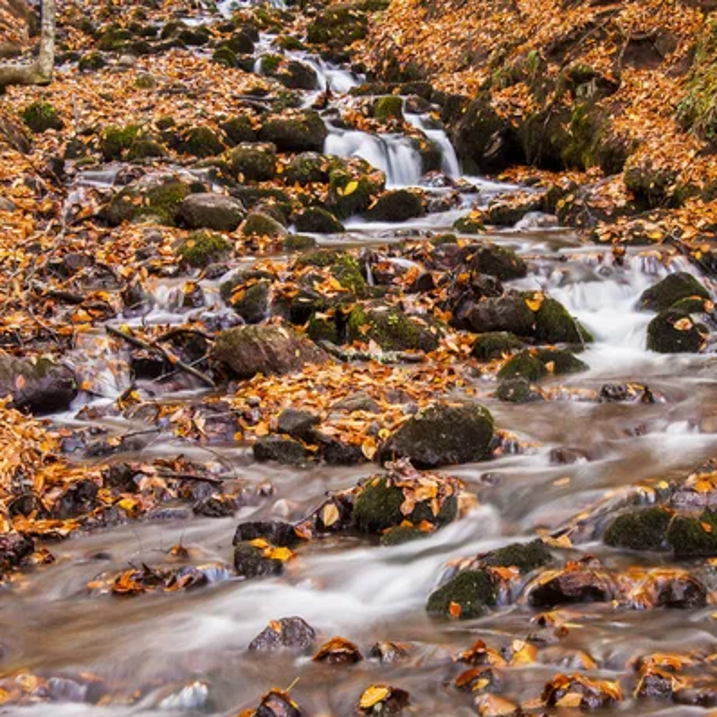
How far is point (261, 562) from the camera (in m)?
6.043
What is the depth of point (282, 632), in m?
5.168
